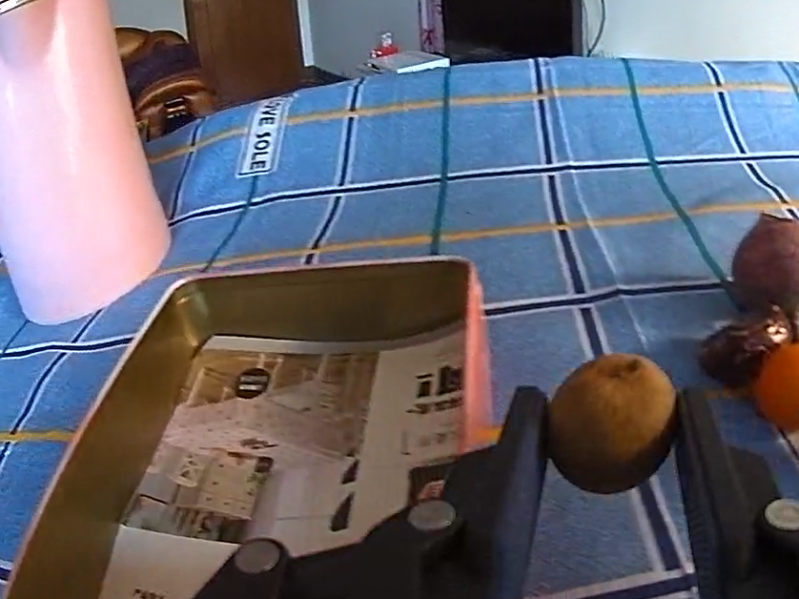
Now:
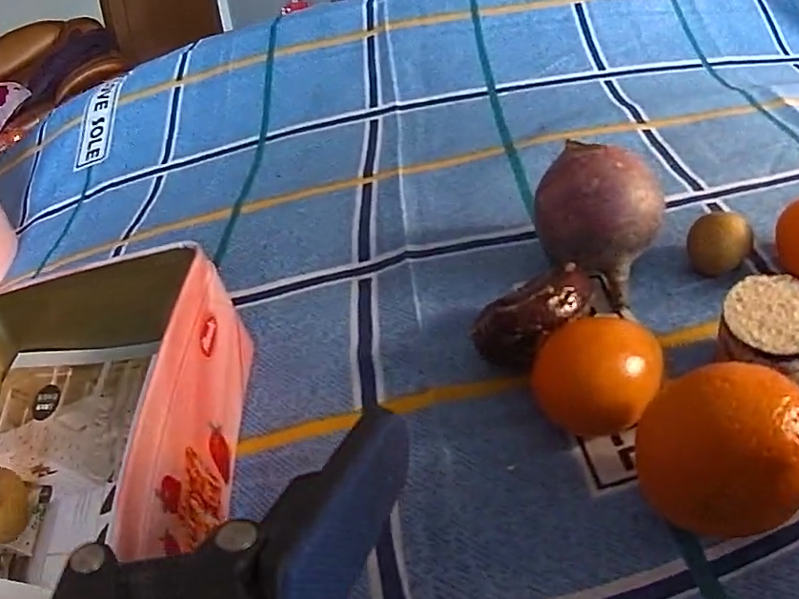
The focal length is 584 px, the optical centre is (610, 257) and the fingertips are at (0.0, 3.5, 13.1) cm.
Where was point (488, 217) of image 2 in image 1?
[677, 269]
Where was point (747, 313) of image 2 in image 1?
out of view
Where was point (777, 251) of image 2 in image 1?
out of view
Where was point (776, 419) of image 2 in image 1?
out of view
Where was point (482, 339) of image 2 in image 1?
[714, 357]
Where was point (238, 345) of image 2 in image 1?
[486, 350]
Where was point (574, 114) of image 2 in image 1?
[727, 190]
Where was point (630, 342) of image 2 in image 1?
out of view
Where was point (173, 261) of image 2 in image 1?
[434, 272]
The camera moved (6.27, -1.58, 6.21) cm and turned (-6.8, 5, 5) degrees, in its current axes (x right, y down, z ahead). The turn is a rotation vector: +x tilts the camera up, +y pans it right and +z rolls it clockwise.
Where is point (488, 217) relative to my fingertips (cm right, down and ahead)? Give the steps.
In image 1: (677, 269)
Lens distortion: small
With the camera's turn undone = (677, 269) rotated by (6.8, -5, -5) degrees = (624, 196)
Parallax in x = 624 - 488 = 136 px
Pixels from centre = 624 - 610 = 14 px
Depth = (focal length · move right - pixels from centre · move ahead) / parallax = (584 · 6.27 - 14 · 6.21) / 136 = (3661.68 - 86.94) / 136 = 3574.74 / 136 = 26.3 cm
Right of the camera = (x - centre x) · depth / focal length = (488 - 610) · 26.3 / 584 = -5.5 cm
Down from the camera = (y - centre y) · depth / focal length = (217 - 257) · 26.3 / 584 = -1.8 cm
Offset = (right, down, depth) - fingertips = (-5.5, -1.8, 26.3) - (0.0, 3.5, 13.1) = (-5.5, -5.3, 13.2) cm
Between the fingers? no
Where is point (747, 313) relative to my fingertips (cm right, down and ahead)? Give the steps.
In image 1: out of view, so can't triangulate
Depth by eye ≈ 16.8 cm
Right of the camera ≈ 4.1 cm
Down from the camera ≈ 1.6 cm
Offset = (right, down, depth) - fingertips = (4.1, 1.6, 16.8) - (0.0, 3.5, 13.1) = (4.1, -1.9, 3.7) cm
Between the fingers? no
